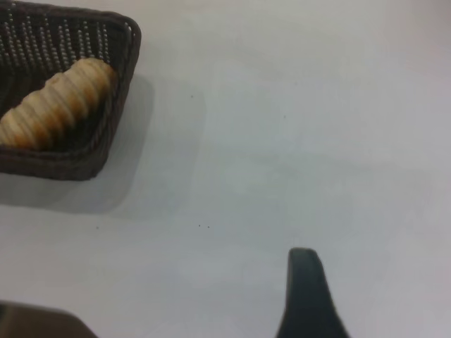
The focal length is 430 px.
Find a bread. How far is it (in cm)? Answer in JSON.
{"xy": [57, 102], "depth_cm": 44.7}
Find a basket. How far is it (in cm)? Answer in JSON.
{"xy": [85, 158], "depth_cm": 38.1}
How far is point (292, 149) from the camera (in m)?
0.51
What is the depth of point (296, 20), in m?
0.62
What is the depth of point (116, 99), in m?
0.42
